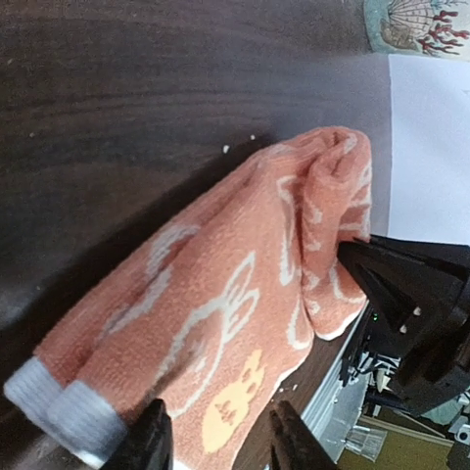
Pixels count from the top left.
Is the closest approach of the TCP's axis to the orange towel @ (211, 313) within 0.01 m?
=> nope
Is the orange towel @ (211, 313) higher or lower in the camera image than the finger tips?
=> In the camera image, the orange towel @ (211, 313) appears higher than the finger tips.
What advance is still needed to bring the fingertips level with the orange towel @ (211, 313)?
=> Something like 2.7 cm.
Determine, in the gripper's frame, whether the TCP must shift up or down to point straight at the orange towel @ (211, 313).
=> Move up.
